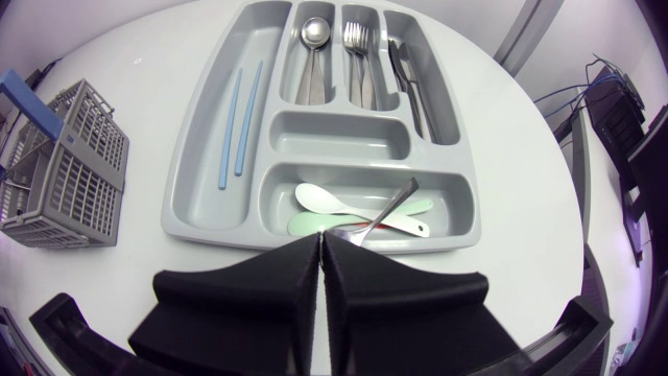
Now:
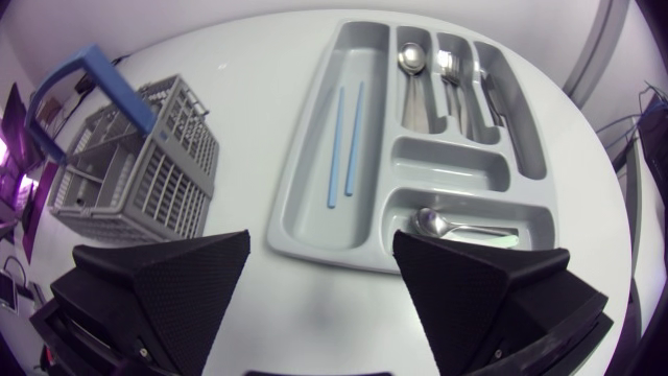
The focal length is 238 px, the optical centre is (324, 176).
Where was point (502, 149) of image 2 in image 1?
[400, 115]
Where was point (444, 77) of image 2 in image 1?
[349, 49]
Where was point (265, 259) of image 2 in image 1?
[167, 244]
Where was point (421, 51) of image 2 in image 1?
[325, 25]
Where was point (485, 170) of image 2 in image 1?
[385, 139]
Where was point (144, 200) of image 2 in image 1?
[59, 200]
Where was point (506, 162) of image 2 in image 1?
[406, 128]
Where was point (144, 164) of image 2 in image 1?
[55, 167]
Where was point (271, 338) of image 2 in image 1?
hidden
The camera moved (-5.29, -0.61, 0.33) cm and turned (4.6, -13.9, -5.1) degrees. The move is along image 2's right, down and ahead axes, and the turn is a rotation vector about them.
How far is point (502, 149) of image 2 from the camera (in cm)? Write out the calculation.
Same point in image 1: (400, 115)
Lens distortion: too large to triangulate
Depth by eye ≈ 18.8 cm
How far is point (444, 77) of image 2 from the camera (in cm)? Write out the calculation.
Same point in image 1: (349, 49)
Lens distortion: too large to triangulate
Depth by eye ≈ 30.5 cm
